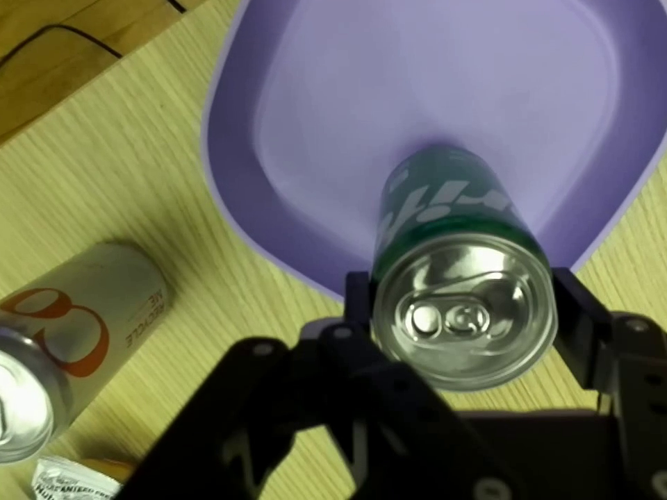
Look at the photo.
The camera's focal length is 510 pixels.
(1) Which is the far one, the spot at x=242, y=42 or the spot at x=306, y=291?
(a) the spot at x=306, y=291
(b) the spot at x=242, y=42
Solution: a
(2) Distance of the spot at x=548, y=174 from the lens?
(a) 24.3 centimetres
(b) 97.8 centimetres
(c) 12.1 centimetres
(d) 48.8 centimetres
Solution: a
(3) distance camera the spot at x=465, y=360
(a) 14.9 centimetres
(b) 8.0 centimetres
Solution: a
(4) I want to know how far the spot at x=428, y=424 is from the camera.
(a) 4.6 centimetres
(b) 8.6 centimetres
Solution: b
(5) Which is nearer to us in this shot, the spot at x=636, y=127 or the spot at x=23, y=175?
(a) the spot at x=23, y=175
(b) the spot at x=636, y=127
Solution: b
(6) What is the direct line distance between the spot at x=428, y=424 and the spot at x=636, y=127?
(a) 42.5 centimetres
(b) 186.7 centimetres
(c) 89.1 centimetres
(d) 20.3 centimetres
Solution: d
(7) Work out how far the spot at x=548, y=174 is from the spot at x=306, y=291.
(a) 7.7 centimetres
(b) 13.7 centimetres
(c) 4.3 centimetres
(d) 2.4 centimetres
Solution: b
